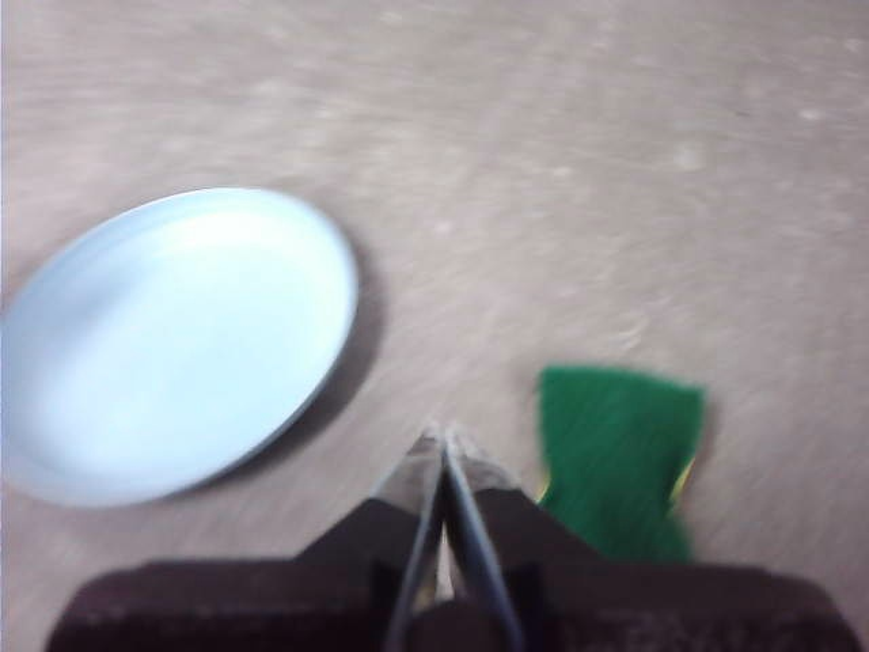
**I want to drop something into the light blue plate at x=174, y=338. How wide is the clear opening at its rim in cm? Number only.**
19.1

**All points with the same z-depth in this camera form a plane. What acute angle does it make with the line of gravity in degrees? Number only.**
54

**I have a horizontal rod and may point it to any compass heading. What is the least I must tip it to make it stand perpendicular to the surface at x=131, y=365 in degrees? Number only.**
89

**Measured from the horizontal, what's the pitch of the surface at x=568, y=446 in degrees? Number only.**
7

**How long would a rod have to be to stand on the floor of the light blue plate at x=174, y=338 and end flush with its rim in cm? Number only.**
1.9

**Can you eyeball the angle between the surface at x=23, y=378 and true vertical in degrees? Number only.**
56

